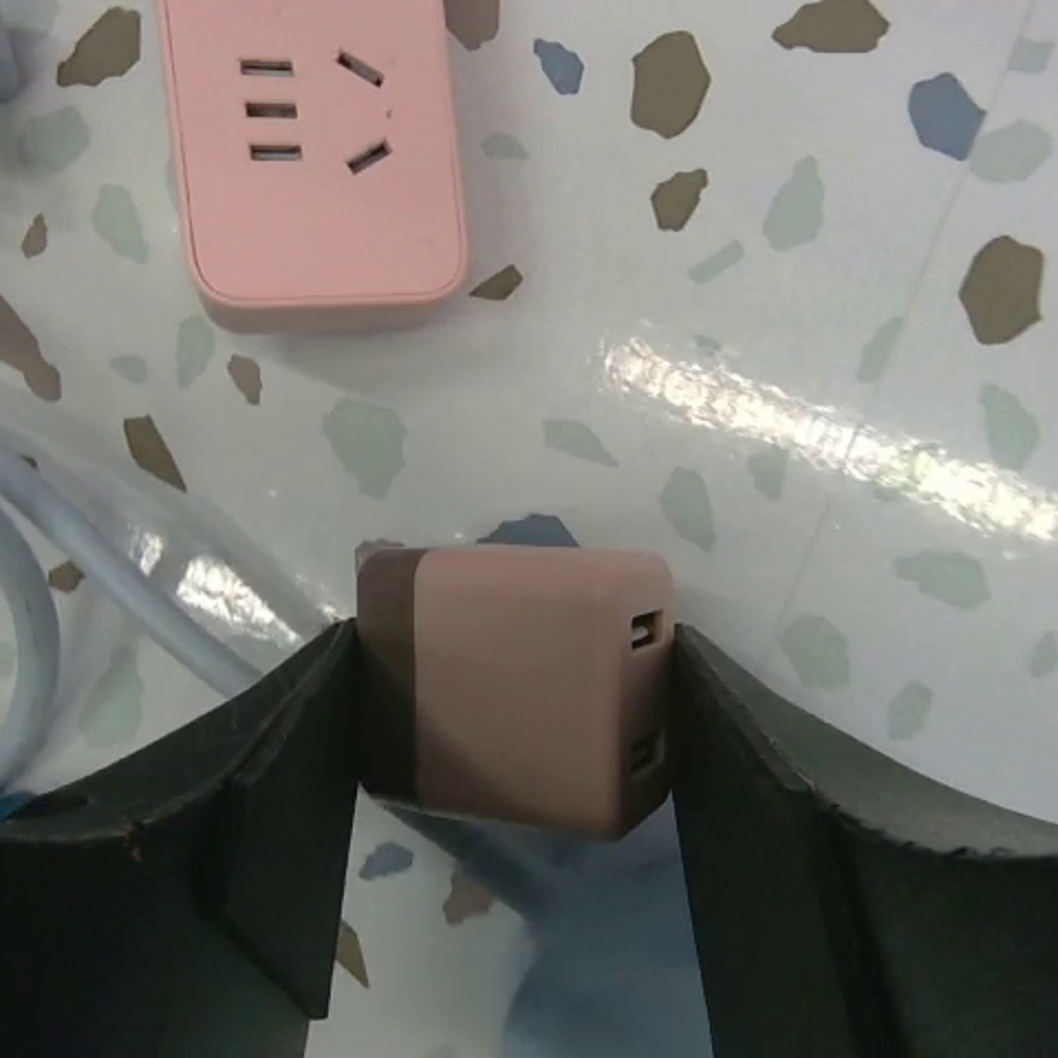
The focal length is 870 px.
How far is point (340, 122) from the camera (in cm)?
13.4
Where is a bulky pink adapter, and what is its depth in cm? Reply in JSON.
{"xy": [309, 104], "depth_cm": 13.2}
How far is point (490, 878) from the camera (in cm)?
16.9
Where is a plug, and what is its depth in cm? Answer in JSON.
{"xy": [514, 706], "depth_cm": 11.9}
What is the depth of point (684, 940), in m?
0.166
